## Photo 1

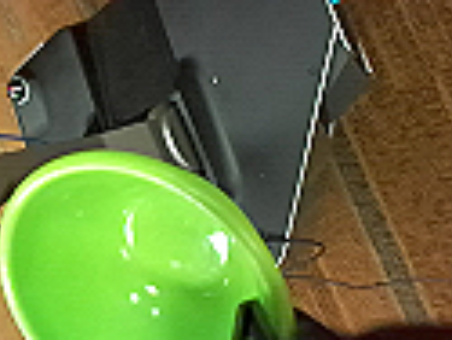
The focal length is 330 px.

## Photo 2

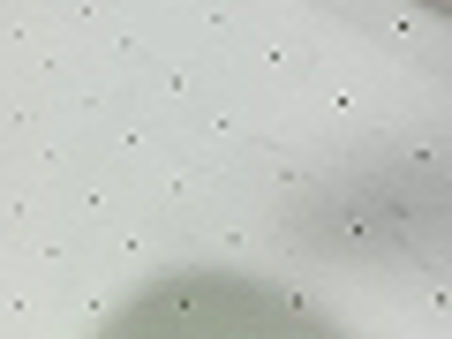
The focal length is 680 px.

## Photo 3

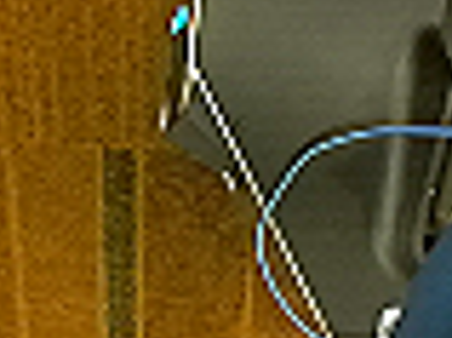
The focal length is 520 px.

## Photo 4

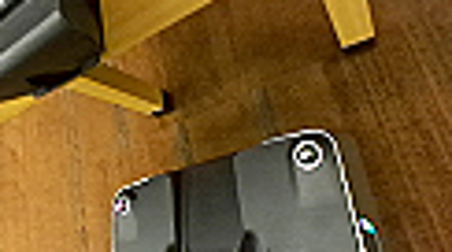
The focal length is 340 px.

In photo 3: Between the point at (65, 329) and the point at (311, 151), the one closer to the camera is the point at (311, 151).
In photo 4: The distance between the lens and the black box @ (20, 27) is 34 cm.
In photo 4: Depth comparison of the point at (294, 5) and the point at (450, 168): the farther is the point at (294, 5).
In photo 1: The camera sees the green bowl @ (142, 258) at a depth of 16 cm.
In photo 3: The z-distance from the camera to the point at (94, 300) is 86 cm.
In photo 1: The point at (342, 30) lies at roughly 40 cm from the camera.
